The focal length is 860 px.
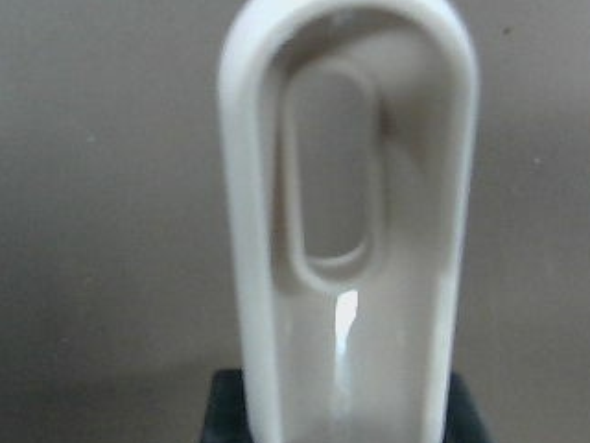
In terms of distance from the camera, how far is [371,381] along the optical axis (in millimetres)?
156

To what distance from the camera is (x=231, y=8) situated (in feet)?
0.654

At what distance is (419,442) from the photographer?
149 millimetres

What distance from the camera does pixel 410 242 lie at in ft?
0.522

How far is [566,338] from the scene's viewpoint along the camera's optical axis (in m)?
0.220

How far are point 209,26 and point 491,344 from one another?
4.13 inches

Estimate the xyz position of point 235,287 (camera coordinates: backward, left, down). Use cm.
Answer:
(-21.1, 1.5, 1.6)

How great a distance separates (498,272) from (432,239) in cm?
6.4

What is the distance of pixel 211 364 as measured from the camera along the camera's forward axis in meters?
0.215

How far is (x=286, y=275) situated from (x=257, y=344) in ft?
0.067

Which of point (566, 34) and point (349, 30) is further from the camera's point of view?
point (566, 34)

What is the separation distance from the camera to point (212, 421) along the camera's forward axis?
13.4cm

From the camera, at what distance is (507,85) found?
20.7 cm

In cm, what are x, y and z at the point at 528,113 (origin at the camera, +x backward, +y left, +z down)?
(-20.8, -5.6, -2.6)

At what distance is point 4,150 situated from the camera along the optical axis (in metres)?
0.201

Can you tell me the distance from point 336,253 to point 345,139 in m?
0.028

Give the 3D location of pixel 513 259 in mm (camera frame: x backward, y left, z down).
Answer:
(-215, -54, 9)

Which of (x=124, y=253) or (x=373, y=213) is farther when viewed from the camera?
(x=124, y=253)

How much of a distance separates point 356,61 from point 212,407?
6.8cm
